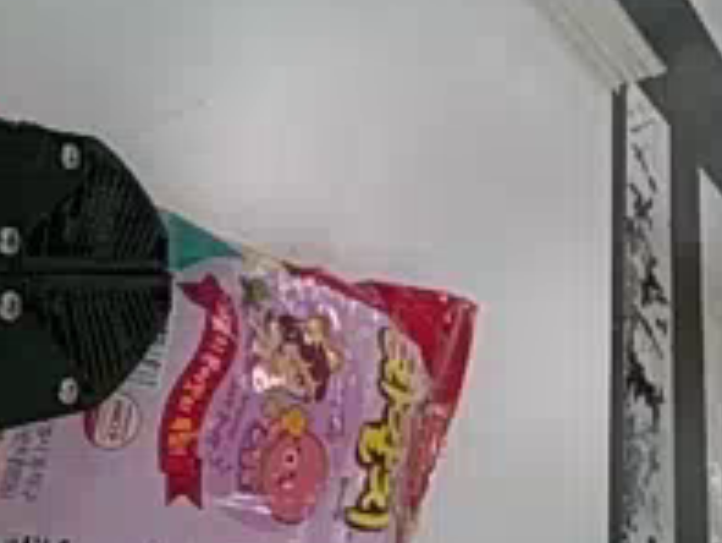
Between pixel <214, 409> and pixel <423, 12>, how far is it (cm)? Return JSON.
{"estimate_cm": 29.4}

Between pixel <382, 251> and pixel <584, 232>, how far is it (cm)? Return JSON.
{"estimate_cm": 23.5}

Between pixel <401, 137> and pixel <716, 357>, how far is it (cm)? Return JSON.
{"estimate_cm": 303.1}

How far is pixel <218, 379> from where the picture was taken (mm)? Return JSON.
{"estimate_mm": 235}

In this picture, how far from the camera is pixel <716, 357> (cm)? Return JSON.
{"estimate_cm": 307.3}

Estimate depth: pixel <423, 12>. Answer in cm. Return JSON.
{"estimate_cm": 44.8}

